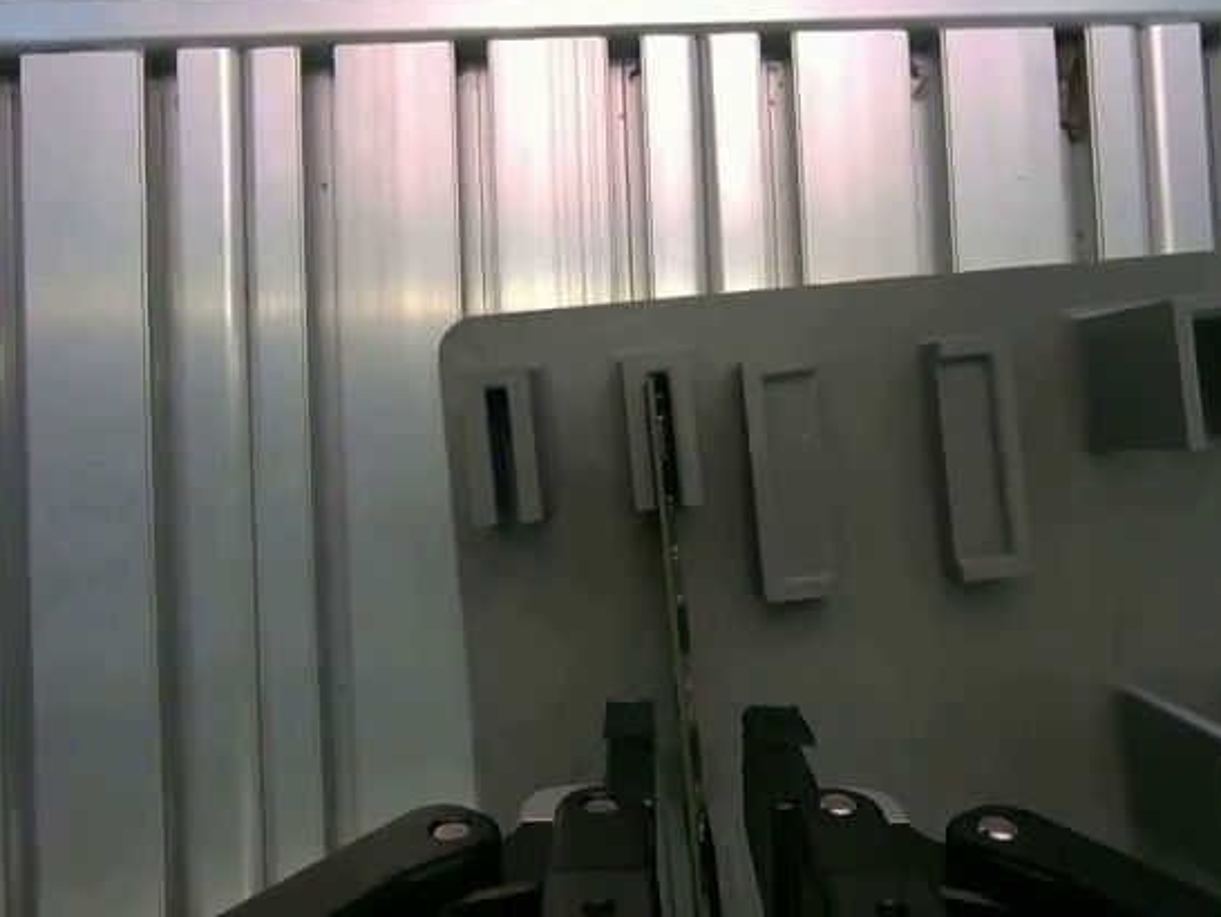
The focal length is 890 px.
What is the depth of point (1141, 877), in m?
0.096
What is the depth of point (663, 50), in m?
0.230
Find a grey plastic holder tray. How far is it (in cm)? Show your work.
Position in the image: (922, 569)
Edges: (888, 282), (932, 824)
Span in the image = √((932 - 888)² + (824 - 282)²) = 544 px
Physical span ≈ 13.5 cm
Depth = focal length · physical span / span in the image = 890 · 13.5 / 544 = 22.1 cm
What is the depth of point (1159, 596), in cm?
22.2
